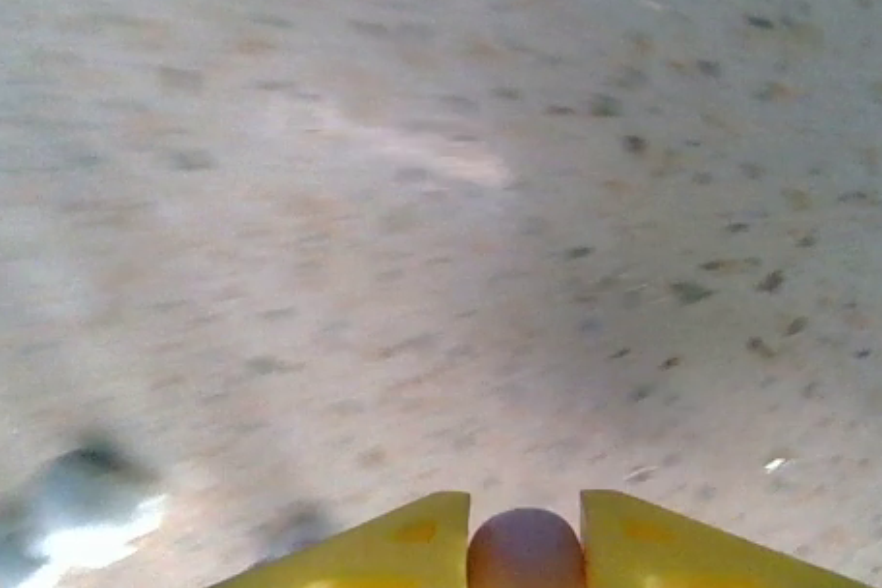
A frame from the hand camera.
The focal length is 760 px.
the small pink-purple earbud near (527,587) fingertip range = 15 millimetres
